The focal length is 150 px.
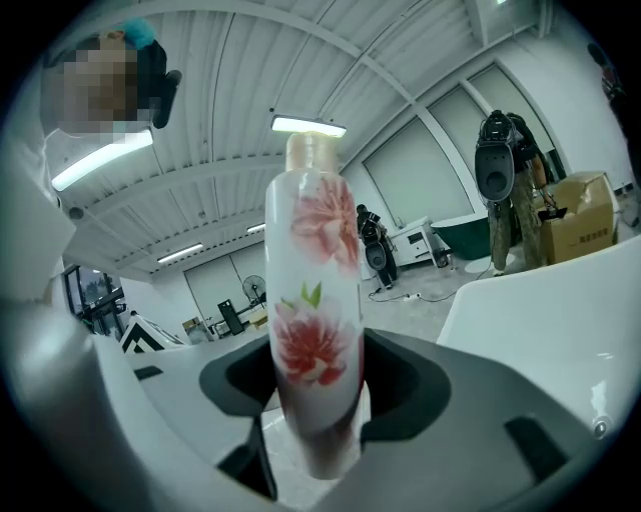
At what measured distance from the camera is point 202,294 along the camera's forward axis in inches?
165.12

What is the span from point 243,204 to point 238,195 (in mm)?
448

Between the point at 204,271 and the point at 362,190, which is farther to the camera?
the point at 204,271

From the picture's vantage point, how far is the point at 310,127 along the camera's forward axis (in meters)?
1.66

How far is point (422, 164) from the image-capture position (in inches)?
91.58

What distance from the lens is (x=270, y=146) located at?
207.7 cm

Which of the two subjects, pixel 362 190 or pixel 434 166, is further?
pixel 362 190

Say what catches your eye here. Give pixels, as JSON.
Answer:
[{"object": "bathtub", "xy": [541, 299]}, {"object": "bottle", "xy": [314, 321]}]

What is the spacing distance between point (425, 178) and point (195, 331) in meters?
7.01

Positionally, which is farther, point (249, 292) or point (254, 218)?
point (249, 292)

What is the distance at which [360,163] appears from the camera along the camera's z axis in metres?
3.30

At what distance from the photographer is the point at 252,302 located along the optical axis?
4919mm

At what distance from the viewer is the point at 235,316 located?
13.502 ft

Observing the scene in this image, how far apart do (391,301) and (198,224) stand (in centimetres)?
430.6

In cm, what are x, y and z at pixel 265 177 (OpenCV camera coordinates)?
(-117.7, -161.6, 282.9)

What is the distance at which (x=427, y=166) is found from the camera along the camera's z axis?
2.27m

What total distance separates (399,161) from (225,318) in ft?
19.95

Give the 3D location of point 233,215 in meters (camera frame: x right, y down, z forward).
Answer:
(-2.333, -1.046, 3.578)
